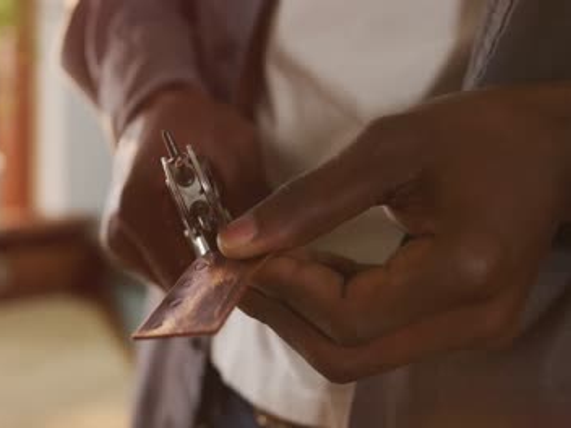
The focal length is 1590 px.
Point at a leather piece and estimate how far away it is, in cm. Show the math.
Position in the image: (200, 299)
Edges: (133, 338), (265, 258)
Apparent size = √((265 − 133)² + (338 − 258)²) = 154 px
Physical size ≈ 6.0 cm
Distance from the camera = focal length × physical size / apparent size = 1590 × 6.0 / 154 = 61.9 cm
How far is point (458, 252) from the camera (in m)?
0.619
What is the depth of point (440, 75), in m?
0.772
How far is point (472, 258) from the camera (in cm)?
61.8
